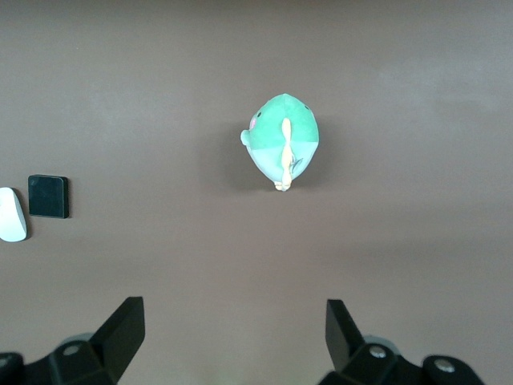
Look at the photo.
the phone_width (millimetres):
80
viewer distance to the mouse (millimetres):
624
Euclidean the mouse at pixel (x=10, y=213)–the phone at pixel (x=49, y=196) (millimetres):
87
